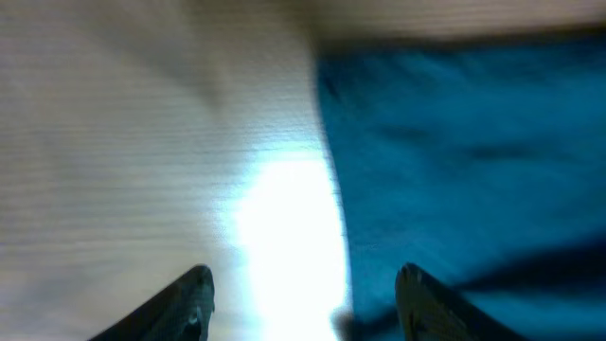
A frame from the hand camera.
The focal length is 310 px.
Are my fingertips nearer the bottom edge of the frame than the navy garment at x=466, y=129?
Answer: Yes.
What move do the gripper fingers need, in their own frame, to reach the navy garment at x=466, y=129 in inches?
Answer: 3.5 in to the right; 0.8 in up; 3.5 in forward.
